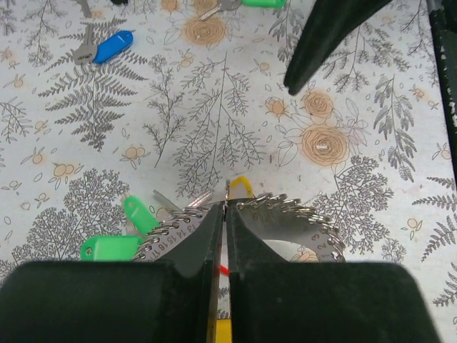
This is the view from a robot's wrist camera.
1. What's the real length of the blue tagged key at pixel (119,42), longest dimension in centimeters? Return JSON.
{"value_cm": 4.3}
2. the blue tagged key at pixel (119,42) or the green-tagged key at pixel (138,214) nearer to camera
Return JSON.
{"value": "green-tagged key"}
